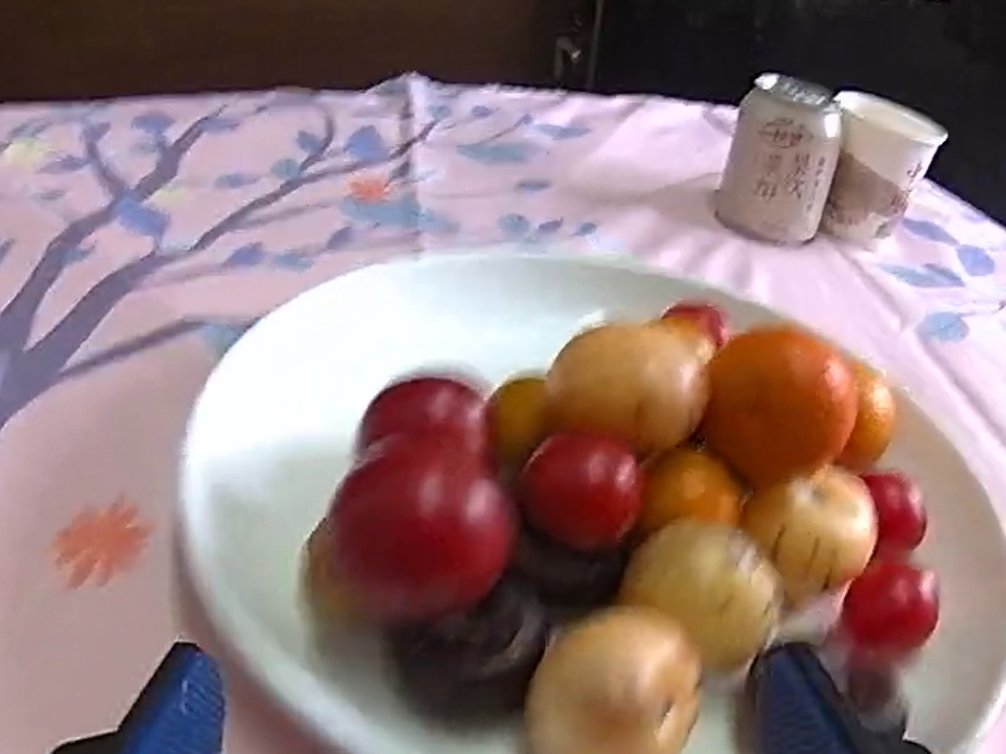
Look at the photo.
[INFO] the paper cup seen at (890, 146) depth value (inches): 18.0
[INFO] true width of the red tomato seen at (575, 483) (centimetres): 3.1
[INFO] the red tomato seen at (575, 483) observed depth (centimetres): 21.5
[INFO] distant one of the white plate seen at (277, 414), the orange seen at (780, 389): white plate
